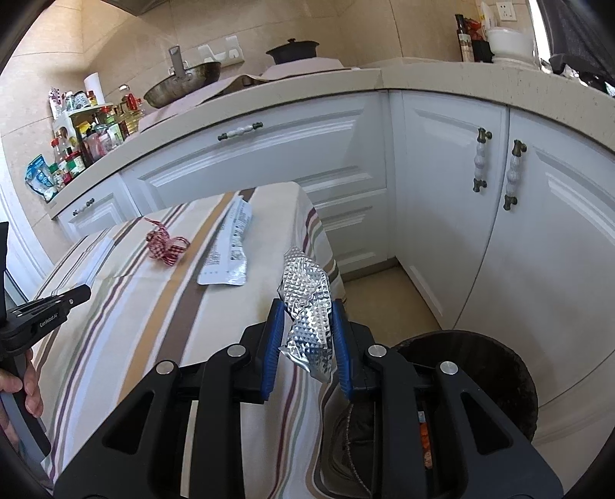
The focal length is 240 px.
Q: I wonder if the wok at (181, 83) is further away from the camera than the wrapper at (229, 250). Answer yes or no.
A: Yes
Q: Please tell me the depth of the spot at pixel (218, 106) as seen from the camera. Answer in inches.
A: About 18.7 inches
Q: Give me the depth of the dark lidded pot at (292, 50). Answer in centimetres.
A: About 61.5 centimetres
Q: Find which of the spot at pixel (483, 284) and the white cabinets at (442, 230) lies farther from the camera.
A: The white cabinets at (442, 230)
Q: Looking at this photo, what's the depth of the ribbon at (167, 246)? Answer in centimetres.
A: About 23.6 centimetres
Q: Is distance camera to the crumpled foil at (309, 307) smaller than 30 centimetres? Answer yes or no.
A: Yes
